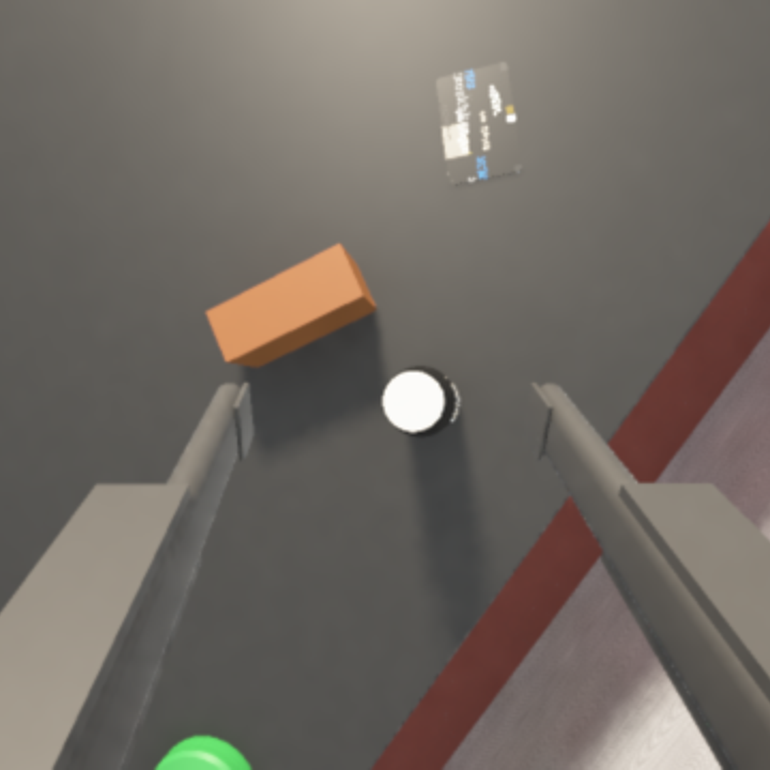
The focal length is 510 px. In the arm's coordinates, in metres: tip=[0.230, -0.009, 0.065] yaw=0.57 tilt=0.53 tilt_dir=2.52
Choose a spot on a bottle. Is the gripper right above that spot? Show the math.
Bottle: pixel (420, 401)
Going straight down, the gripper lands at: (422, 406)
Offset right in the picture ≈ -0.001 m
Offset up in the picture ≈ 0.003 m
Picture right, in the arm's axes = (cos(yaw), sin(yaw)) = (cos(0.57), sin(0.57)) = (0.842, 0.540)
Picture up, in the arm's axes = (-sin(yaw), cos(yaw)) = (-0.540, 0.842)
Move = offset right × picture right + offset up × picture up = -0.001 × (0.842, 0.540) + 0.003 × (-0.540, 0.842) = (-0.002, 0.002) m
Target = tip + move = (0.230, -0.009) + (-0.002, 0.002) = (0.228, -0.007) m
Distance to move = √((-0.002)² + 0.002²) = 0.003 m
Lined up (within 0.02 m)? 0.003 < 0.02, so yes
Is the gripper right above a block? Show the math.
Block: pixel (291, 309)
Going straight down, the gripper lands at: (422, 406)
Offset right in the picture ≈ -0.097 m
Offset up in the picture ≈ 0.068 m
Picture right, in the arm's axes = (cos(yaw), sin(yaw)) = (cos(0.57), sin(0.57)) = (0.842, 0.540)
Picture up, in the arm's axes = (-sin(yaw), cos(yaw)) = (-0.540, 0.842)
Move = offset right × picture right + offset up × picture up = -0.097 × (0.842, 0.540) + 0.068 × (-0.540, 0.842) = (-0.118, 0.005) m
Target = tip + move = (0.230, -0.009) + (-0.118, 0.005) = (0.112, -0.004) m
Distance to move = √((-0.118)² + 0.005²) = 0.118 m
Lined up (within 0.02 m)? 0.118 ≥ 0.02, so no
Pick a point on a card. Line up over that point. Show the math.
Card: pixel (478, 125)
Going straight down, the gripper lands at: (422, 406)
Offset right in the picture ≈ 0.033 m
Offset up in the picture ≈ 0.214 m
Picture right, in the arm's axes = (cos(yaw), sin(yaw)) = (cos(0.57), sin(0.57)) = (0.842, 0.540)
Picture up, in the arm's axes = (-sin(yaw), cos(yaw)) = (-0.540, 0.842)
Move = offset right × picture right + offset up × picture up = 0.033 × (0.842, 0.540) + 0.214 × (-0.540, 0.842) = (-0.088, 0.198) m
Target = tip + move = (0.230, -0.009) + (-0.088, 0.198) = (0.142, 0.189) m
Distance to move = √((-0.088)² + 0.198²) = 0.217 m
Lined up before the move (within 0.02 m)? 0.217 ≥ 0.02, so no
